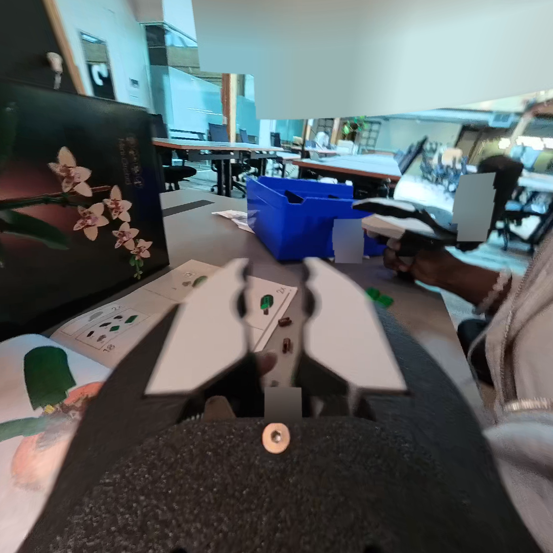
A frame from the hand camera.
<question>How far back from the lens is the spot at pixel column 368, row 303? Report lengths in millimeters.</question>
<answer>93 millimeters</answer>
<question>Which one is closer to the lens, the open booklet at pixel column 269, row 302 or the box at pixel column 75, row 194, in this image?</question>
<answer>the box</answer>
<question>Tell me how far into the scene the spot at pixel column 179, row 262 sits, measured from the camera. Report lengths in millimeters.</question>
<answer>356 millimeters</answer>
